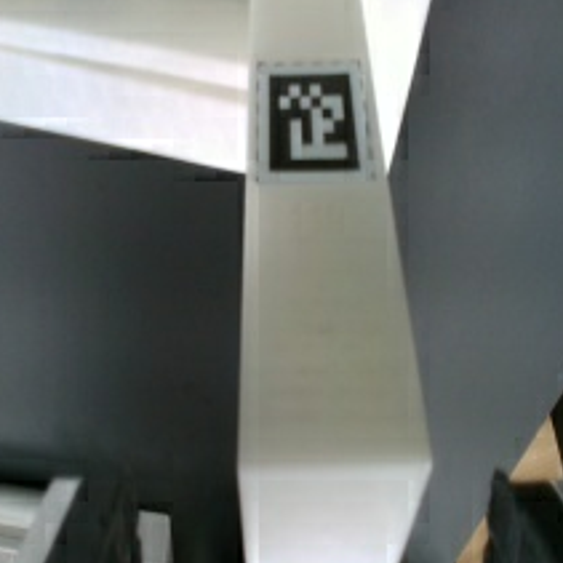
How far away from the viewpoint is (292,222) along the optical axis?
8.6 cm

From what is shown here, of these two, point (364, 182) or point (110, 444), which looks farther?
point (110, 444)

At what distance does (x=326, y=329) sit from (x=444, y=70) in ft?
0.48

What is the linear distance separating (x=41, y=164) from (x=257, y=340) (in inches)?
7.81

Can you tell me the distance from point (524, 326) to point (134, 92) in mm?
238

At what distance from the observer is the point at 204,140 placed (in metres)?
0.18

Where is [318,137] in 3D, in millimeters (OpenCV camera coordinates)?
(9, -19, 97)

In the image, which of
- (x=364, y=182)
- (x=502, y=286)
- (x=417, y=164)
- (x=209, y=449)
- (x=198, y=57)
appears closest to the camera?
(x=364, y=182)

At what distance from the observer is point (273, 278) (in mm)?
80

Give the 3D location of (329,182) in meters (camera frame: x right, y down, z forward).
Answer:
(0.010, -0.012, 0.091)

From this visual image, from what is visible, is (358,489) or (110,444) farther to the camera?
(110,444)

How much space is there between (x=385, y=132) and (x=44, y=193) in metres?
0.18

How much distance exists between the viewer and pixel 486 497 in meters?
0.36

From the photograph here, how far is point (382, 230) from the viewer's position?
86 mm

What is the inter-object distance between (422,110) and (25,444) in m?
0.34

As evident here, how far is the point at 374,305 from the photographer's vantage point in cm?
7.9

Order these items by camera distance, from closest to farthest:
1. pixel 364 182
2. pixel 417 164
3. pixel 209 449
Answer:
pixel 364 182 → pixel 417 164 → pixel 209 449

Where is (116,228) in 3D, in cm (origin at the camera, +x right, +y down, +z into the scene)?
(-9.5, -1.7, 24.4)

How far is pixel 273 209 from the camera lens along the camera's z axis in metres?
0.09

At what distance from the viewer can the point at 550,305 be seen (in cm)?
25.5

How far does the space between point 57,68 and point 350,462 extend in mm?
153

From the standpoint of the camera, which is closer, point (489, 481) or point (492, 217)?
point (492, 217)

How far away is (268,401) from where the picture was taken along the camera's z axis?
0.232ft
